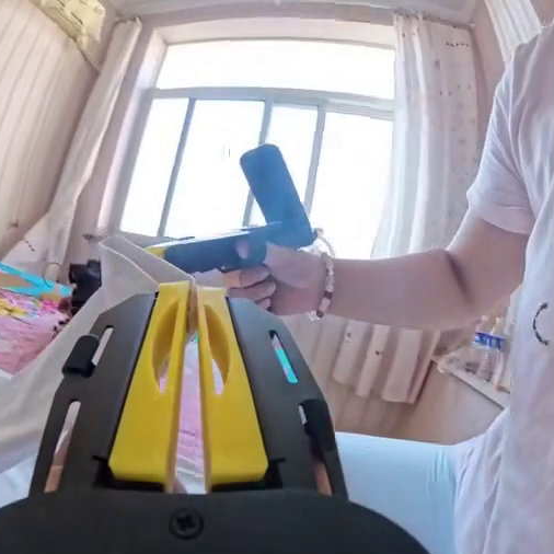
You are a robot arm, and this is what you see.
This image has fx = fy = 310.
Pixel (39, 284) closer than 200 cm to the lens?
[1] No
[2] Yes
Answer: 2
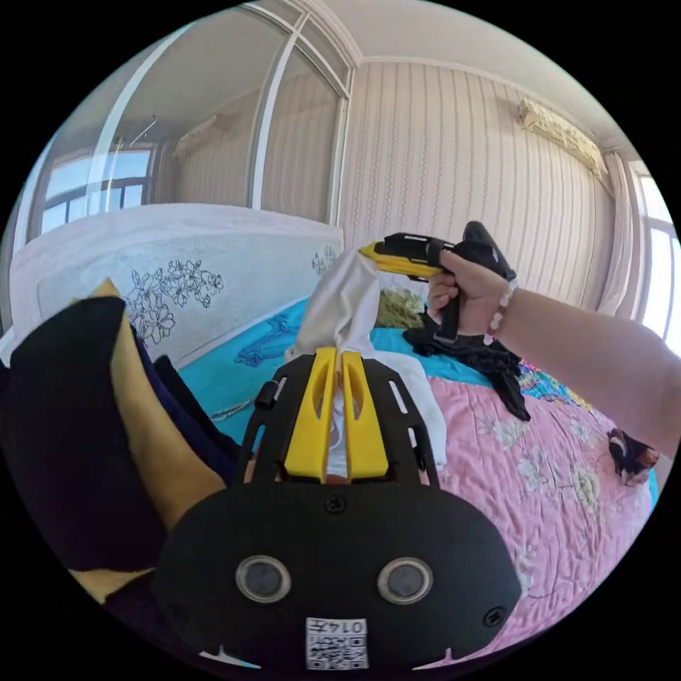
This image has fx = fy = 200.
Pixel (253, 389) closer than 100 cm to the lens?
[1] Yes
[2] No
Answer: 1
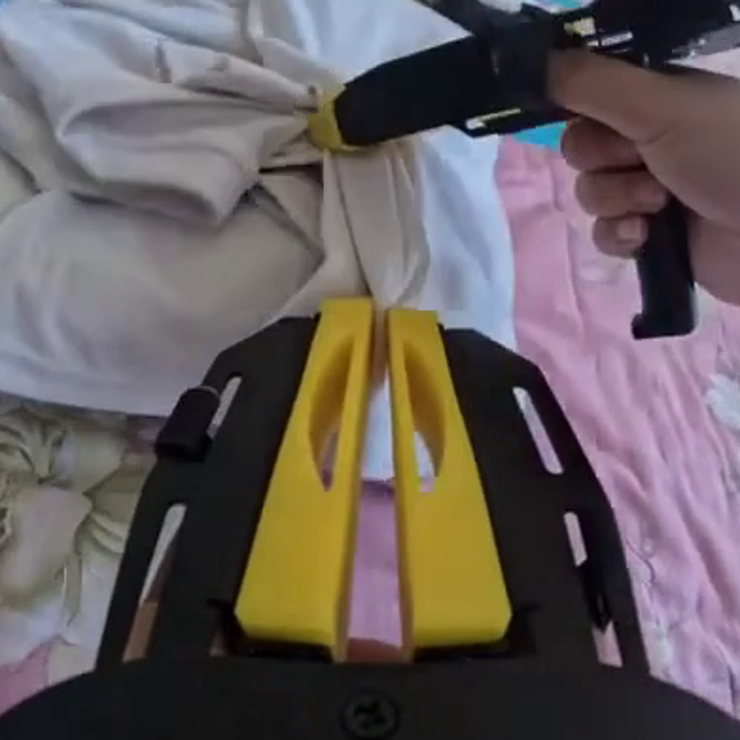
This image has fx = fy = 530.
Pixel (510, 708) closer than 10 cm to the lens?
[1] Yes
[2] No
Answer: 1
